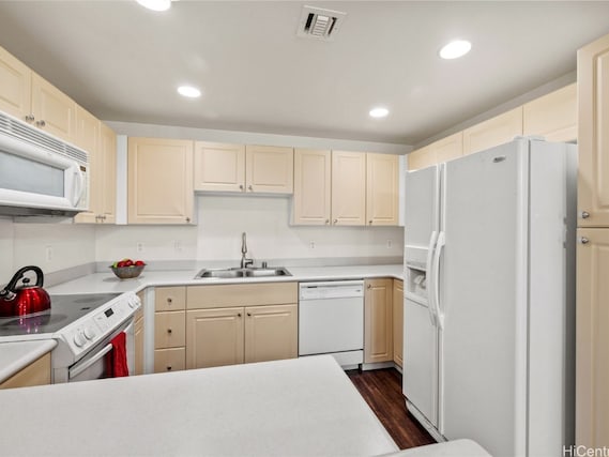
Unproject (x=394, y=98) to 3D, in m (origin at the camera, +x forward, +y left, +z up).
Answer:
(2.31, -0.71, 1.01)

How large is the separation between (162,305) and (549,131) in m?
2.87

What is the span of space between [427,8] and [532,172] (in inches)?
34.9

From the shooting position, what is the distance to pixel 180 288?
2.39 meters

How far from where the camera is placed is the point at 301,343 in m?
2.61

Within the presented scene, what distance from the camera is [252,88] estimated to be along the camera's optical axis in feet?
7.09

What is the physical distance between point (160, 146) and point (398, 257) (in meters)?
2.81

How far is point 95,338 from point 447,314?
1830mm

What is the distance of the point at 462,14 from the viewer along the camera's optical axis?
1370 mm

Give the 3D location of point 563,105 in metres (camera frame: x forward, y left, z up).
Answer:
(1.63, -1.45, 0.69)

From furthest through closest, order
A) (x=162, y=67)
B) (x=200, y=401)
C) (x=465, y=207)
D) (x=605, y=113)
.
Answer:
(x=162, y=67)
(x=465, y=207)
(x=605, y=113)
(x=200, y=401)

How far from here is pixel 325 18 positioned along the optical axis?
55.8 inches

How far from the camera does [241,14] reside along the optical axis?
4.63ft

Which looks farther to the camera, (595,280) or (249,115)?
(249,115)

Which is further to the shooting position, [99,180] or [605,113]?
[99,180]

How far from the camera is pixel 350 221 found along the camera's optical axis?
123 inches

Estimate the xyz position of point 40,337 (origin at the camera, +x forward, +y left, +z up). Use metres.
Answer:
(1.21, 1.07, -0.44)

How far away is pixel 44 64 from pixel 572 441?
3561mm

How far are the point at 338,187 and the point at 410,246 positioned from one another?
47.0 inches

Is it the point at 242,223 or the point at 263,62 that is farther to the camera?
the point at 242,223

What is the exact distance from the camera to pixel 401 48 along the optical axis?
1647 millimetres

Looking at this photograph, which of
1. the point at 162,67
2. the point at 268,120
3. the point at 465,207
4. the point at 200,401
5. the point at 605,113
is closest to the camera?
the point at 200,401

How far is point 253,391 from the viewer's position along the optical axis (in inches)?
29.8
